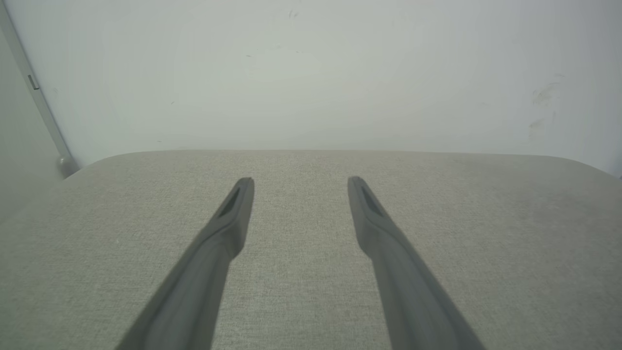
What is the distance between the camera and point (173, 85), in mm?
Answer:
600
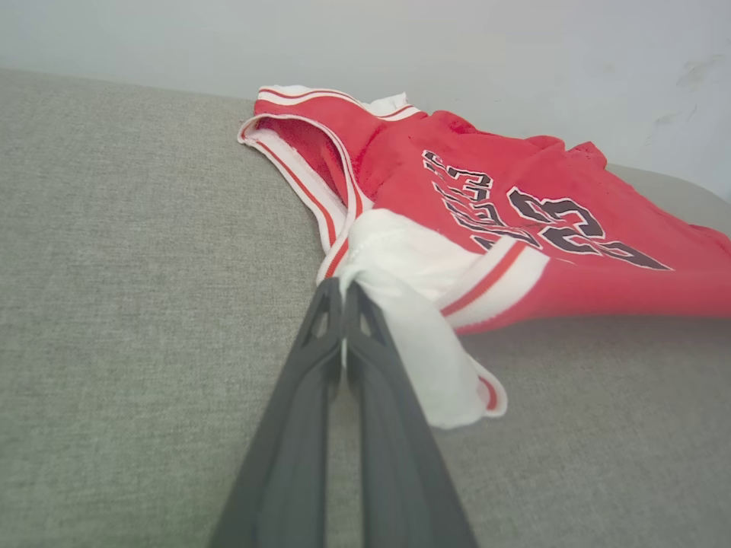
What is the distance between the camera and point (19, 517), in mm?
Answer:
102
